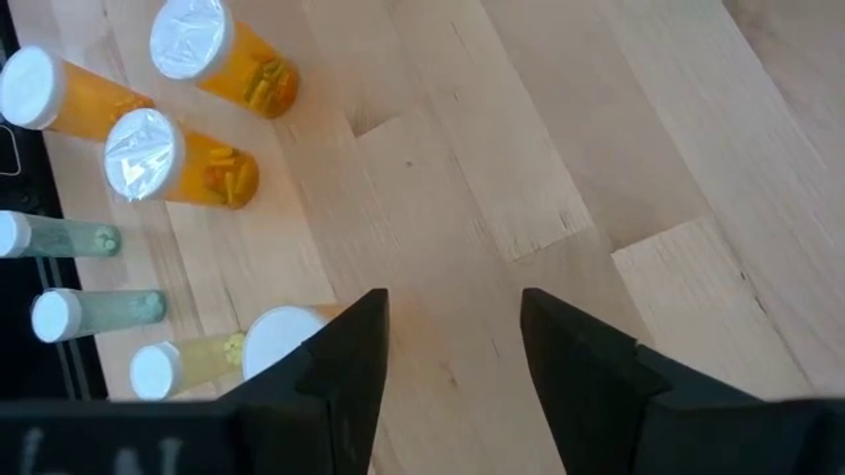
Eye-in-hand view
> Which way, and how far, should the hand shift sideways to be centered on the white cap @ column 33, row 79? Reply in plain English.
22 centimeters to the left, roughly.
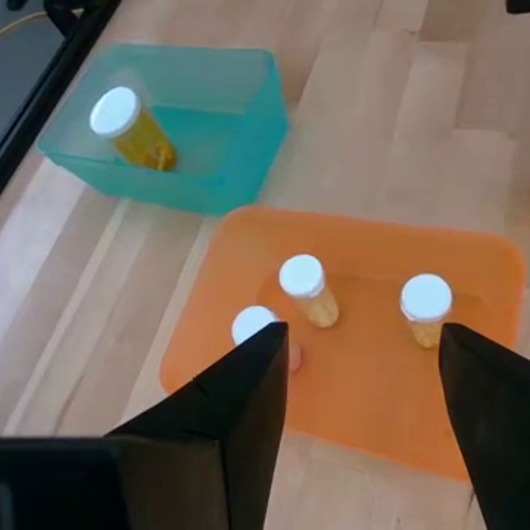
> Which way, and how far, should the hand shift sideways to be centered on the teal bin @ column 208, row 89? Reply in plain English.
11 centimeters to the left, roughly.
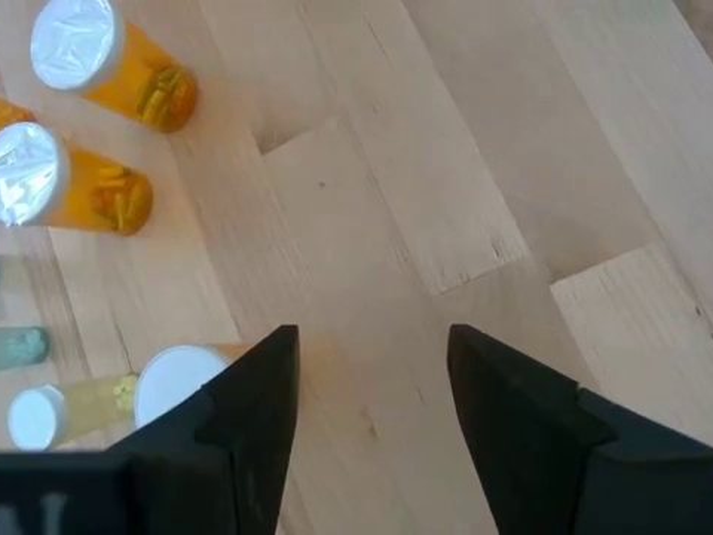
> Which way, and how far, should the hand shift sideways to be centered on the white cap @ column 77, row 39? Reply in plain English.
12 centimeters to the left, roughly.
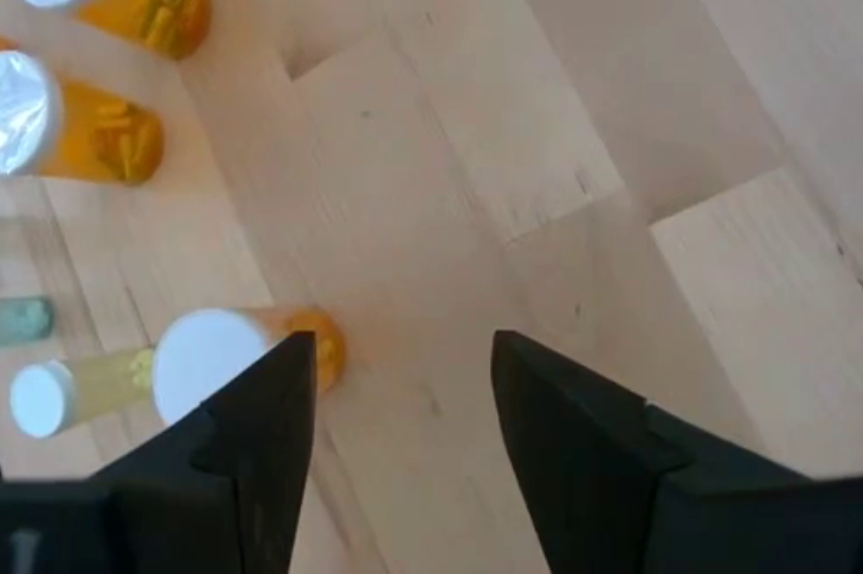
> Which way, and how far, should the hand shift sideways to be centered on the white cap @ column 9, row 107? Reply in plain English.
14 centimeters to the left, roughly.
